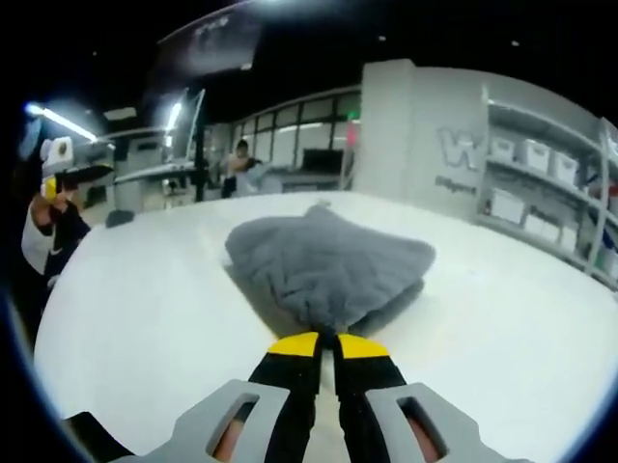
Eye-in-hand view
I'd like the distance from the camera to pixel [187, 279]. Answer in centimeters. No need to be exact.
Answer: 21 cm
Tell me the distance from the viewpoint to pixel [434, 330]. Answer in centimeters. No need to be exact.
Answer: 17 cm
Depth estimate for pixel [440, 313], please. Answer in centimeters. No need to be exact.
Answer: 19 cm
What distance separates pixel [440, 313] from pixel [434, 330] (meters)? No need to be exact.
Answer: 0.04 m
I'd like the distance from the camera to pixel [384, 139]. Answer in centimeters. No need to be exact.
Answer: 255 cm
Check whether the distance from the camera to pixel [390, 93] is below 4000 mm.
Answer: Yep
